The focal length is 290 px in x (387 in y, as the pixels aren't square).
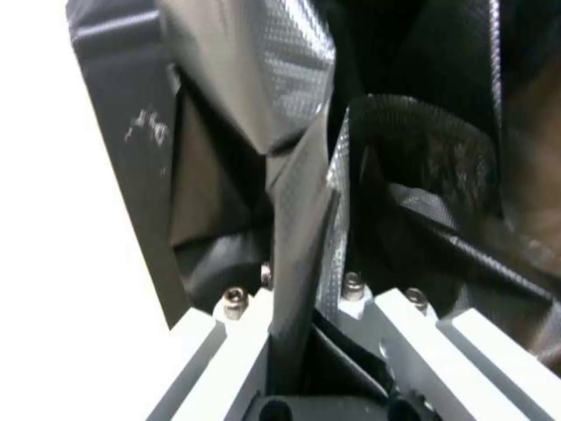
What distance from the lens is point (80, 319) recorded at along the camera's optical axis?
16.6 centimetres

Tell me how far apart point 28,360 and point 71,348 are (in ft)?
0.07

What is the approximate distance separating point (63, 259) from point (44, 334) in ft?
0.12

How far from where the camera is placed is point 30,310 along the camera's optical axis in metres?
0.16

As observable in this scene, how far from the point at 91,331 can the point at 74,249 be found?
0.04m

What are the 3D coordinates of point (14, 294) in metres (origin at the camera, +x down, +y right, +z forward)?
(0.034, -0.149, 0.160)

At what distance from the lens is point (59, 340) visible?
165 millimetres

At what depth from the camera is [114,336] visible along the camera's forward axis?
0.18 m

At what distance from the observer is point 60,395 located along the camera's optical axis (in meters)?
0.17

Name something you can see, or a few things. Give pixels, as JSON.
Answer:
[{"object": "trash bag", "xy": [295, 193]}]

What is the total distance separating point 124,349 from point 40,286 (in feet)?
0.18

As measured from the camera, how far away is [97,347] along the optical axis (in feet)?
0.57

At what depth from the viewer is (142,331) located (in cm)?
18.4

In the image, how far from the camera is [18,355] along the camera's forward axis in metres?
0.16

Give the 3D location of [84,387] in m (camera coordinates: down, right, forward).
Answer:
(0.081, -0.122, 0.177)
